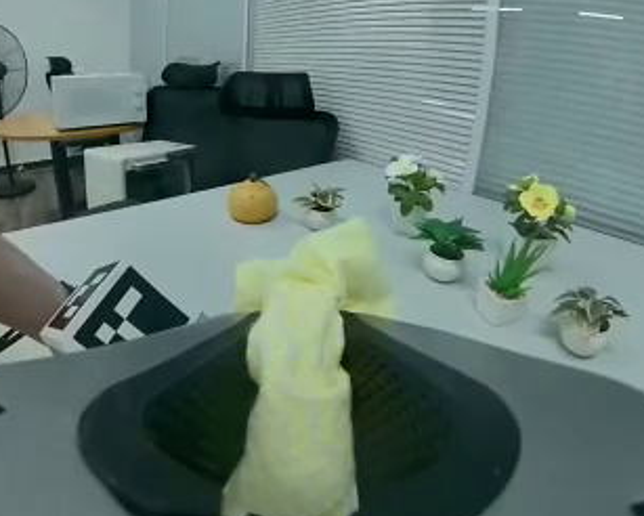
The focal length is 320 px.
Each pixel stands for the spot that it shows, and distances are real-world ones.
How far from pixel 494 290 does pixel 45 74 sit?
3734mm

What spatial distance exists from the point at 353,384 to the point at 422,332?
0.103ft

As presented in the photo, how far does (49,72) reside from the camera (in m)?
1.977

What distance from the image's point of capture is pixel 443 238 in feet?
1.505

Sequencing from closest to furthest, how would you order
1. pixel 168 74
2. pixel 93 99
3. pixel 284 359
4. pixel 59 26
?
pixel 284 359 → pixel 93 99 → pixel 168 74 → pixel 59 26

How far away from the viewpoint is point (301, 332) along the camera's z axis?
10.8 centimetres

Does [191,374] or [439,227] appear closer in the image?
[191,374]

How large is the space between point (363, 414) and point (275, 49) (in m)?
1.398

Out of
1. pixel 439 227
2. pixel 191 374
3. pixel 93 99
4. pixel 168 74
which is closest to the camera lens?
pixel 191 374

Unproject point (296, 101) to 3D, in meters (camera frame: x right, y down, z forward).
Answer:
(-0.085, -0.536, 0.999)

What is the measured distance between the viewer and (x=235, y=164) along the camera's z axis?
3.599 ft

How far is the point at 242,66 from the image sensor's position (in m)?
1.312

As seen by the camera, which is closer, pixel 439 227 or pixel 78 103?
pixel 439 227

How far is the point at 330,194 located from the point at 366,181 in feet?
1.113

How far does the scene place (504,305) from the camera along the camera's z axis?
1.265ft

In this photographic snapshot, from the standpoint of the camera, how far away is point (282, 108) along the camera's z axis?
102.8 cm

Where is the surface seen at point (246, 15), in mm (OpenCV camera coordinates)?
(-352, -1108, 1152)

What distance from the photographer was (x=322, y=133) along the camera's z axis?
1.000 m

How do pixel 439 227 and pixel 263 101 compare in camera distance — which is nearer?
pixel 439 227

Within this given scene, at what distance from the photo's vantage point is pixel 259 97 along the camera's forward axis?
1027mm

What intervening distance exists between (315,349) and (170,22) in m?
2.524

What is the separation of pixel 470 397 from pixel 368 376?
41 millimetres

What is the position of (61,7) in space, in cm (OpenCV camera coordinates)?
(-254.1, -220.2, 179.8)
